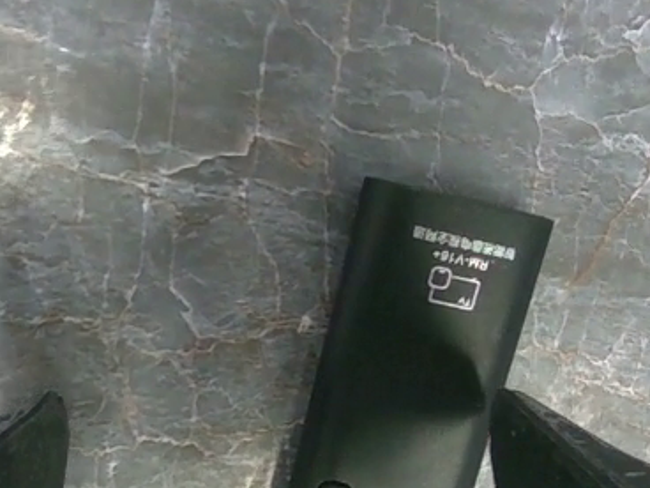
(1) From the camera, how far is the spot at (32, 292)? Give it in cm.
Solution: 14.4 centimetres
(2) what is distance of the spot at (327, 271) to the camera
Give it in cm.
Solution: 15.7 centimetres
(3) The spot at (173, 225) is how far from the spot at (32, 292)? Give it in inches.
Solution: 1.2 inches
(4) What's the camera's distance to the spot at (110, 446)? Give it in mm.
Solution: 152 millimetres
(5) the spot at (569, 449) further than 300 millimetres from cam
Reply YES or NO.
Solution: NO
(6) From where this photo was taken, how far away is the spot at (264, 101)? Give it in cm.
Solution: 14.9 centimetres
